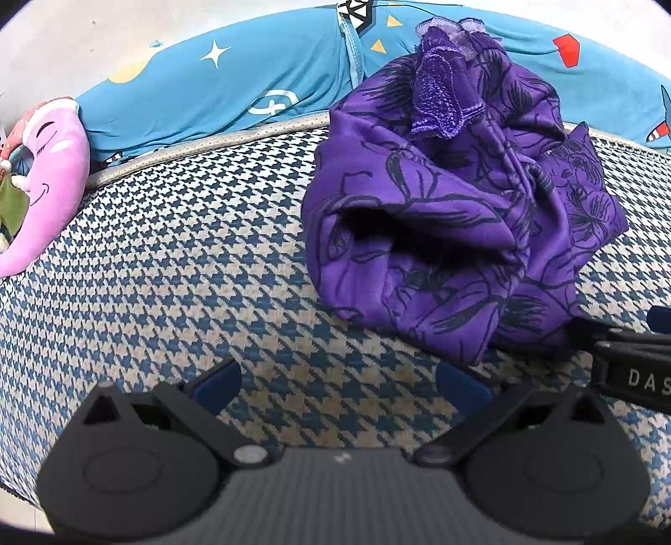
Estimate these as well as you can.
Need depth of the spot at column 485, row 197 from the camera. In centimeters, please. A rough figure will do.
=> 14
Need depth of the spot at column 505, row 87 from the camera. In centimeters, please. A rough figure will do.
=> 16
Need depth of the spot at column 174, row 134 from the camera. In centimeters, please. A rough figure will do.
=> 40
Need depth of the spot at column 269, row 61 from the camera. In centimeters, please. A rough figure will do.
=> 34
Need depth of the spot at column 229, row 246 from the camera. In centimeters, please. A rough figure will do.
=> 28
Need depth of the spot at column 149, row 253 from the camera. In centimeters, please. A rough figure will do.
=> 29
